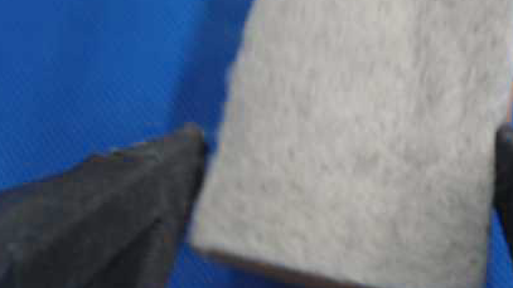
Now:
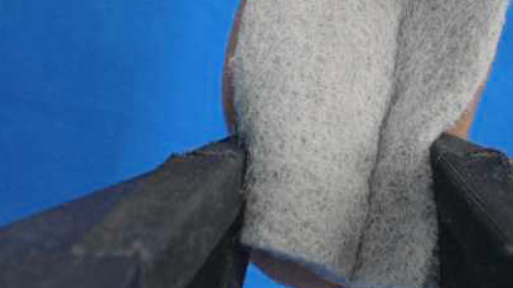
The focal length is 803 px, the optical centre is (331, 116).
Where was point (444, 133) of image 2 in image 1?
moved
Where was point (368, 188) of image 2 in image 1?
moved
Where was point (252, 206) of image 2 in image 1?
moved
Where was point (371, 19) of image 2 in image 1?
moved
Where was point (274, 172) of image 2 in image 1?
moved
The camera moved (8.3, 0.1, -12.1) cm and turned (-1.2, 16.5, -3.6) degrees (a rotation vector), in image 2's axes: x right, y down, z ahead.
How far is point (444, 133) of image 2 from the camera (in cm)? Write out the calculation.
Same point in image 1: it moved, so can't triangulate
Depth by eye ~ 14.8 cm
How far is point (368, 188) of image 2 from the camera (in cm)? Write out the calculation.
Same point in image 1: it moved, so can't triangulate
Depth by eye ~ 14.6 cm
